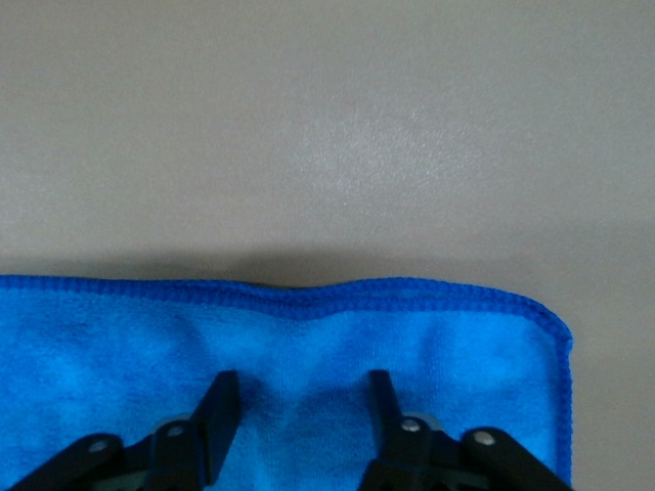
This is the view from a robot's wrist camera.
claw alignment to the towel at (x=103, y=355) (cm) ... left by 6.8, up by 2.5
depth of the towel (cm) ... 13.6
